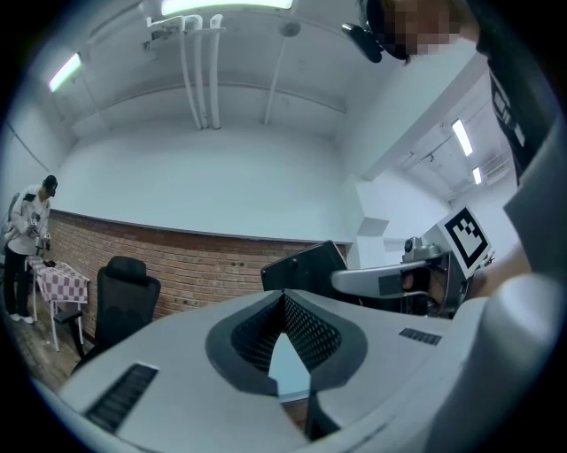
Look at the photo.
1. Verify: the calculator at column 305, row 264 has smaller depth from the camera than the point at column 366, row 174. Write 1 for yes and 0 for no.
1
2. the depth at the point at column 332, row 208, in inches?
51.7 in
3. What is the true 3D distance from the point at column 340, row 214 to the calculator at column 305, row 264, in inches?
50.5 in
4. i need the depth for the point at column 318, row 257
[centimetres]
16.5 cm
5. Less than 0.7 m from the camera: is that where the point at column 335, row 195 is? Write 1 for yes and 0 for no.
0
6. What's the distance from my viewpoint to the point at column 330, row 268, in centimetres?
15.6 cm
